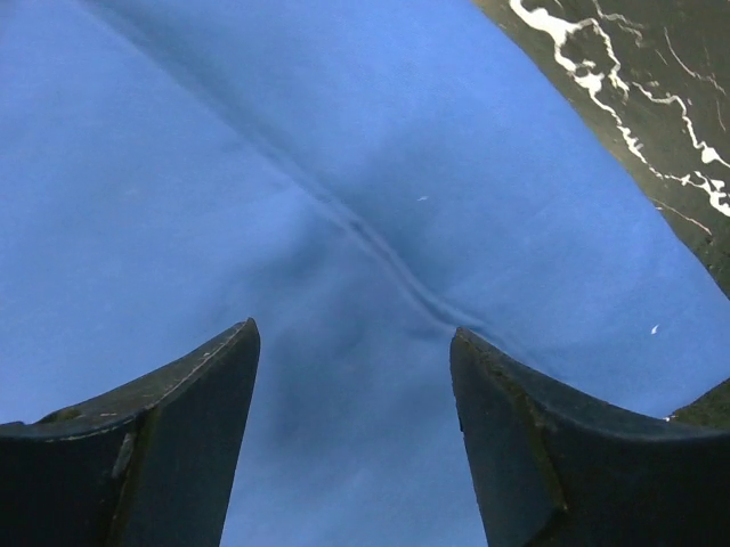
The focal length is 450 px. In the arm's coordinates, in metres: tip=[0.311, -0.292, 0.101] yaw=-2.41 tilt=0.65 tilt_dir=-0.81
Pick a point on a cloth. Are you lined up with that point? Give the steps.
Cloth: at (361, 177)
Spot straight below the gripper: (353, 315)
Gap right in the image ≈ 0.002 m
Gap up in the image ≈ 0.050 m
Image right, in the arm's axes = (cos(yaw), sin(yaw)) = (cos(-2.41), sin(-2.41)) = (-0.744, -0.668)
Image up, in the arm's axes = (-sin(yaw), cos(yaw)) = (0.668, -0.744)
Move = gap right × image right + gap up × image up = 0.002 × (-0.744, -0.668) + 0.050 × (0.668, -0.744) = (0.032, -0.039) m
Target = tip + move = (0.311, -0.292) + (0.032, -0.039) = (0.343, -0.331) m
Length of the move = √(0.032² + (-0.039)²) = 0.050 m
Lined up (within 0.02 m)? 0.050 ≥ 0.02, so no
